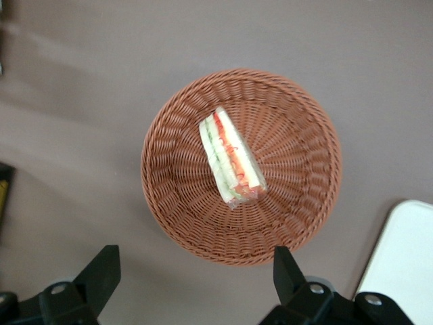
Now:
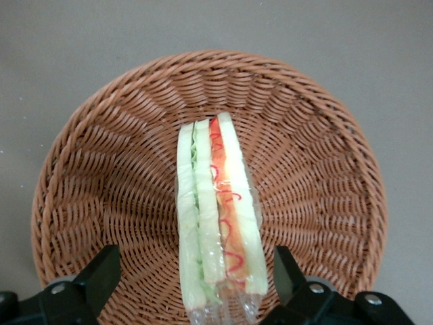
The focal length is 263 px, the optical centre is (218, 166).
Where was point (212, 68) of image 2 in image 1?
[201, 88]
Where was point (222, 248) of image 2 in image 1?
[234, 173]
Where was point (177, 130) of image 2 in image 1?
[198, 126]
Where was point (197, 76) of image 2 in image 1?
[196, 94]
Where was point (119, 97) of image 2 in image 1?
[162, 122]
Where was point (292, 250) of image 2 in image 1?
[292, 170]
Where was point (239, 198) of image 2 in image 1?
[236, 148]
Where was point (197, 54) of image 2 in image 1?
[192, 83]
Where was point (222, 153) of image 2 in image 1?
[222, 130]
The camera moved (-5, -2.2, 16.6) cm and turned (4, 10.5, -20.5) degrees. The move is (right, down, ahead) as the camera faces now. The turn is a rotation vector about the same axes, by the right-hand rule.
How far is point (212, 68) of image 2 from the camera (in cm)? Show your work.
In image 1: (201, 88)
Lens distortion: small
With the camera's turn undone = (201, 88) rotated by (-4, -10.5, 20.5) degrees = (179, 96)
Parallax in x = 179 - 212 = -33 px
Pixels from centre = 179 - 218 = -39 px
Depth = (focal length × move right - pixels from centre × move ahead) / parallax = (263 × (-5) - (-39) × 16.6) / (-33) = (-1315 - (-647.4)) / (-33) = -667.6 / (-33) = 20.2 cm
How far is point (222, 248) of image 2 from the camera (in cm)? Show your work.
In image 1: (234, 173)
Lens distortion: small
With the camera's turn undone = (234, 173) rotated by (-4, -10.5, 20.5) degrees = (180, 188)
Parallax in y = 188 - 248 = -60 px
Pixels from centre = 188 - 166 = 22 px
Depth = (focal length × move down - pixels from centre × move ahead) / parallax = (263 × (-2.2) - 22 × 16.6) / (-60) = (-578.6 - 365.2) / (-60) = -943.8 / (-60) = 15.7 cm
